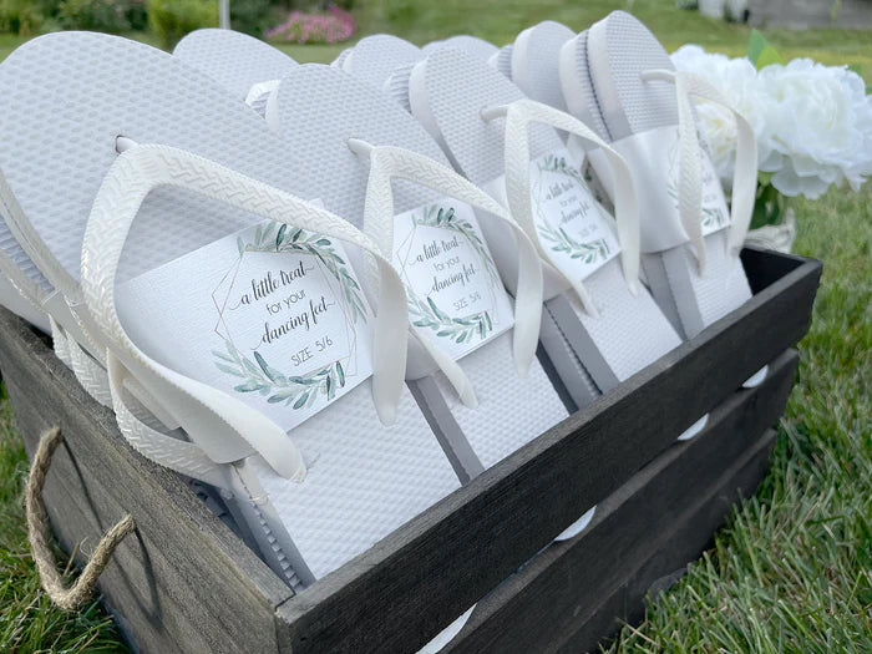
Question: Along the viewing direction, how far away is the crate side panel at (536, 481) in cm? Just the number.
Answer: 45.7

